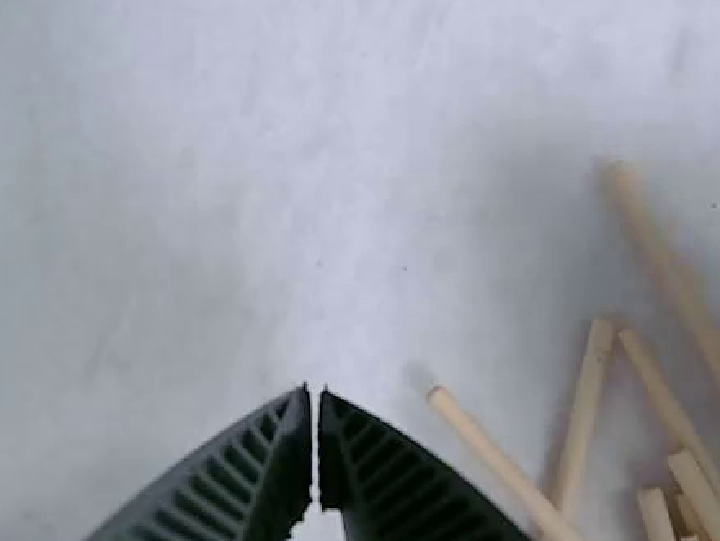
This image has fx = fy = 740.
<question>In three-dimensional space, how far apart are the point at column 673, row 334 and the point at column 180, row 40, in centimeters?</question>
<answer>12.4</answer>
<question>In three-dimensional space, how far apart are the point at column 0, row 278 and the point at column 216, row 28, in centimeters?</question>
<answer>7.3</answer>
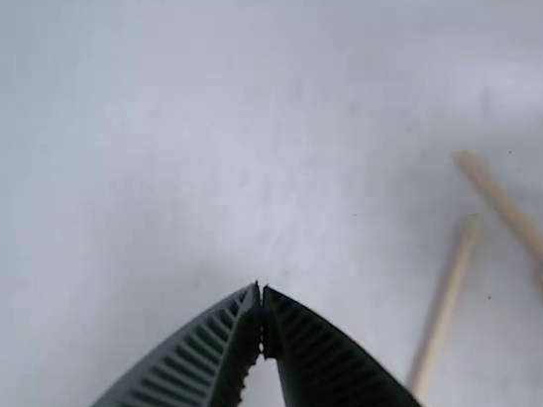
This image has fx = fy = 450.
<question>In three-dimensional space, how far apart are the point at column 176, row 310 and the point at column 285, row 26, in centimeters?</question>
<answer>14.9</answer>
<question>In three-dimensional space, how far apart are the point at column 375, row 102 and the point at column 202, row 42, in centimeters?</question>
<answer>9.7</answer>
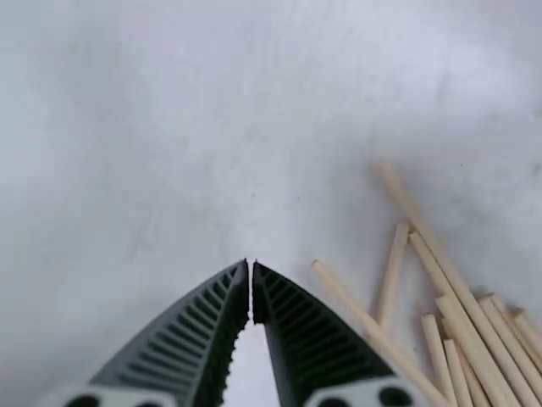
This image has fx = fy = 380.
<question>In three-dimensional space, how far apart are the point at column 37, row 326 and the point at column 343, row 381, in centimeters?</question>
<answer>13.1</answer>
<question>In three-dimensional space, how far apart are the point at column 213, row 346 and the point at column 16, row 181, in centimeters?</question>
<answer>12.1</answer>
